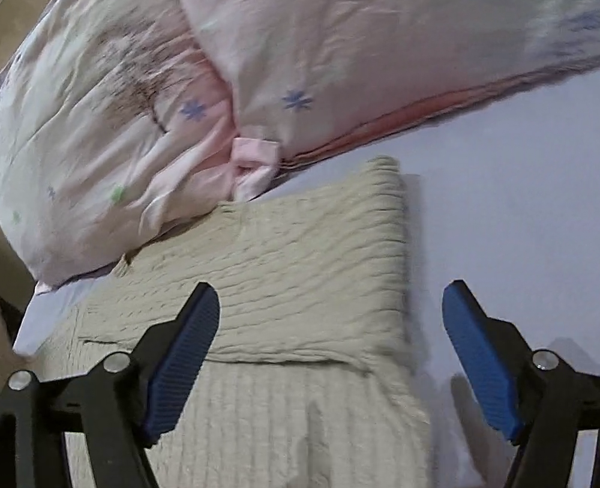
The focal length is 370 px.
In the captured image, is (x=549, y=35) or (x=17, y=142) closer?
(x=549, y=35)

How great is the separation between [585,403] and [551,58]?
0.280 meters

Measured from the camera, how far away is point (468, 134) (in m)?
0.255

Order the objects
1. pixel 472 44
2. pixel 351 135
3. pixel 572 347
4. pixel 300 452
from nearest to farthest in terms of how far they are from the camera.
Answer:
pixel 572 347
pixel 300 452
pixel 472 44
pixel 351 135

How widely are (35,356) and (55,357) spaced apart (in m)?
0.107

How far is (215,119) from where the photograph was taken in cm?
35.3

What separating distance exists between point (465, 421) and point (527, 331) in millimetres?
56

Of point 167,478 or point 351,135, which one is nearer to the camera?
point 167,478

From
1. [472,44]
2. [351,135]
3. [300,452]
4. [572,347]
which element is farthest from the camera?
[351,135]

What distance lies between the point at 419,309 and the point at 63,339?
0.469 metres

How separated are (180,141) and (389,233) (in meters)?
0.234

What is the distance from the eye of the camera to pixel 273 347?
237 millimetres

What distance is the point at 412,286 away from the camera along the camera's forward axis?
0.705ft

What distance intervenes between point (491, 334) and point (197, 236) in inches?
13.13

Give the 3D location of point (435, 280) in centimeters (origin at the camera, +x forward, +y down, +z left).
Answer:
(20.9, 2.3, -8.0)

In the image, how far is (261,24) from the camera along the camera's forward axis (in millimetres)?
243

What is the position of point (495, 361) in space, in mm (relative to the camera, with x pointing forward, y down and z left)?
(75, 29, -45)

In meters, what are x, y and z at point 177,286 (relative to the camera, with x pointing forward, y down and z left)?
(0.346, 0.043, 0.120)

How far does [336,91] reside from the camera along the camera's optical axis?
0.892ft

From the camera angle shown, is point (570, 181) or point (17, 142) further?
point (17, 142)

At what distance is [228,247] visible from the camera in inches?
13.08

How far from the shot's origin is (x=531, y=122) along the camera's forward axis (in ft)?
0.738

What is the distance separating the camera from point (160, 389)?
0.076m
